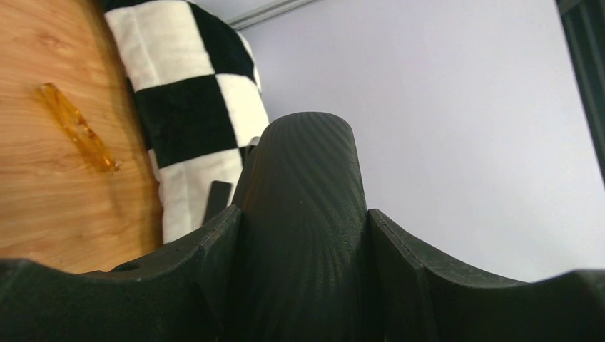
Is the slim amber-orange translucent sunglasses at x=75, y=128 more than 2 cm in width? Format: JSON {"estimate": true}
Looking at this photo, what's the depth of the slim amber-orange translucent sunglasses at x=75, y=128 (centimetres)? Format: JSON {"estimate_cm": 43.5}
